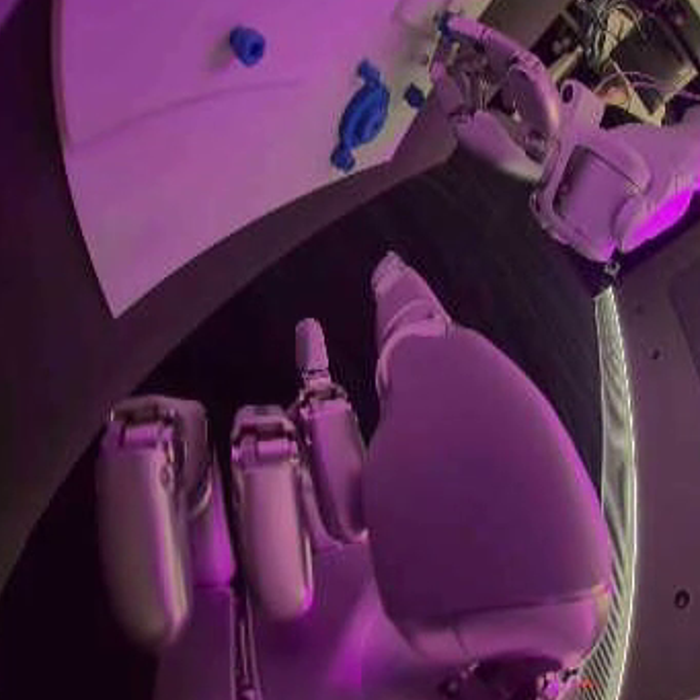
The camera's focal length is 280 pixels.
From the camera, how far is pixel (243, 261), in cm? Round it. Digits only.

29

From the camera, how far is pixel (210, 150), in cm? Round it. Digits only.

15

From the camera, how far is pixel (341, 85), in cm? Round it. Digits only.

19

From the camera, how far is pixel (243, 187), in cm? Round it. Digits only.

20

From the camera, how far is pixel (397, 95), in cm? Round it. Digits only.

26

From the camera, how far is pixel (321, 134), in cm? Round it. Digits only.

23

